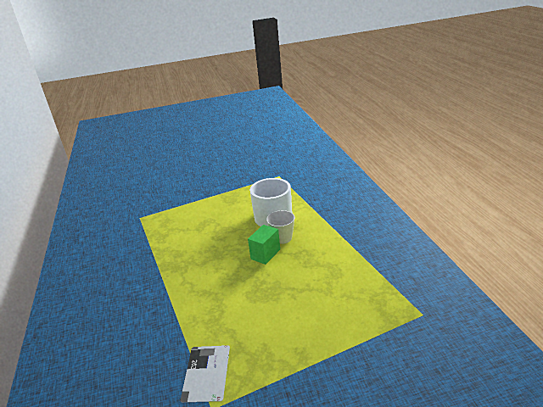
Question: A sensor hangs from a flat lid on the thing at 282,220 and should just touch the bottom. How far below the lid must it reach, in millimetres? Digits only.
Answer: 37

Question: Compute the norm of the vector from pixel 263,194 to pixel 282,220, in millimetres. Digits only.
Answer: 88

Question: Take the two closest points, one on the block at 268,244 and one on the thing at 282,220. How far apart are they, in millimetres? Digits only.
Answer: 5

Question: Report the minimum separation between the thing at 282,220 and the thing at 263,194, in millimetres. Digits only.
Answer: 9

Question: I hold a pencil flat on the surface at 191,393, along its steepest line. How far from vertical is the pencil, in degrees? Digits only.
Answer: 90

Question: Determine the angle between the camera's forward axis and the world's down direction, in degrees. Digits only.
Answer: 58

